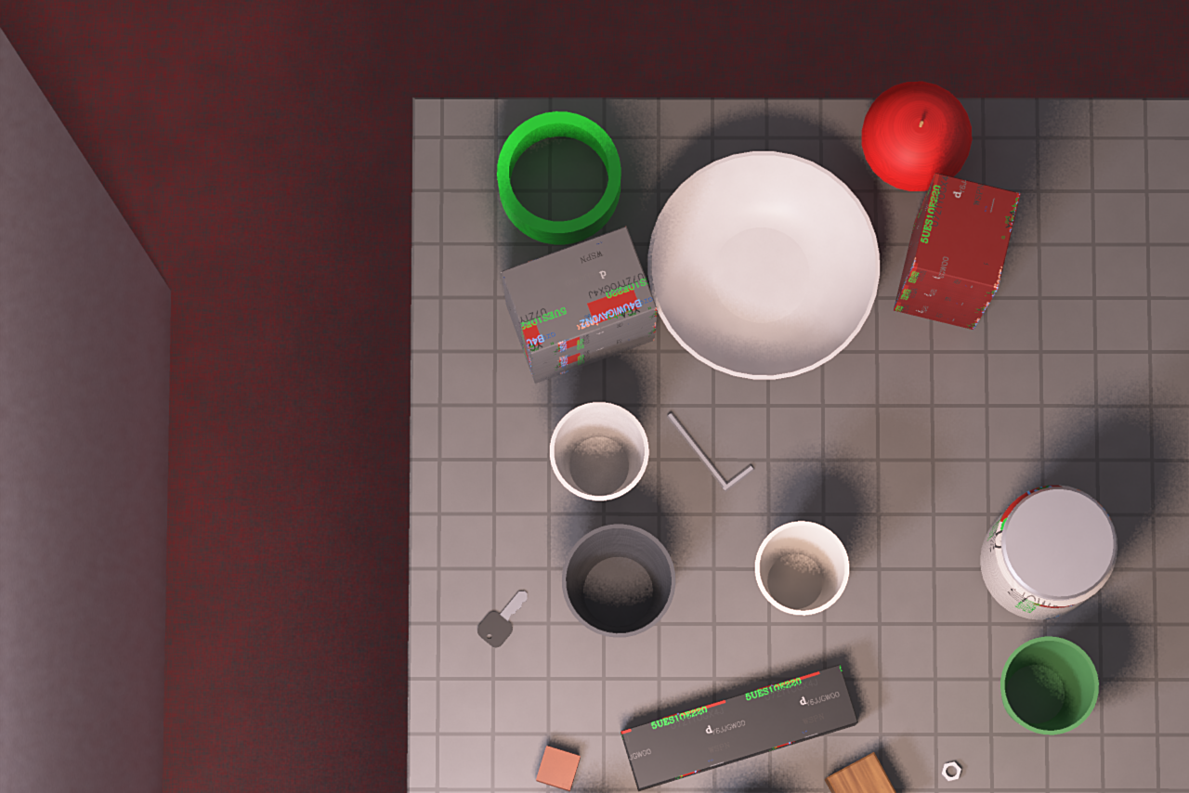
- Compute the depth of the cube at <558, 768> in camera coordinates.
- around 2.88 m
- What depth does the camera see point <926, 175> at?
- around 2.91 m
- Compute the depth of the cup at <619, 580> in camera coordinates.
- around 2.92 m
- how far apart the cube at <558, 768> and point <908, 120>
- around 0.55 m
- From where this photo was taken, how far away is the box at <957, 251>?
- around 2.77 m
